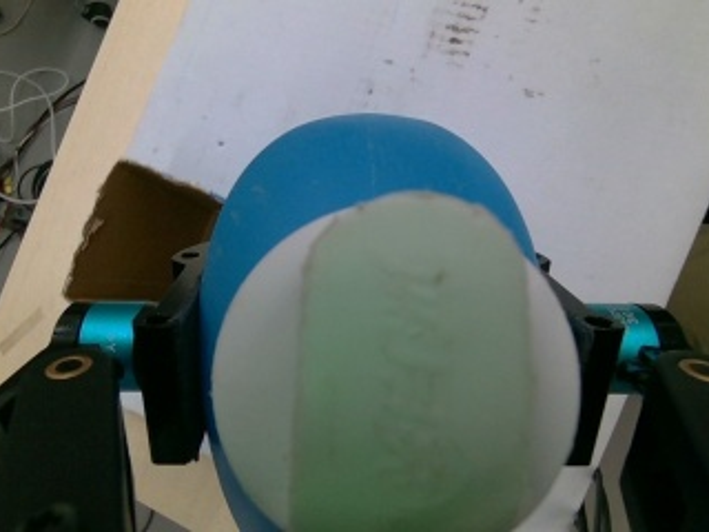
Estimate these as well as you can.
[INFO] estimated depth of point (x=169, y=488) (inches): 17.6
[INFO] camera-to-point (x=703, y=477) distance (inches): 2.4
[INFO] point (x=169, y=488) to point (x=309, y=451) dist (inches): 18.3
[INFO] point (x=506, y=298) depth value (inches): 2.5
[INFO] front-most of point (x=506, y=105), point (x=32, y=69): point (x=506, y=105)
[INFO] lens-to-point (x=309, y=451) distance (inches): 2.3
[INFO] viewer distance to point (x=668, y=267) (inches): 16.2
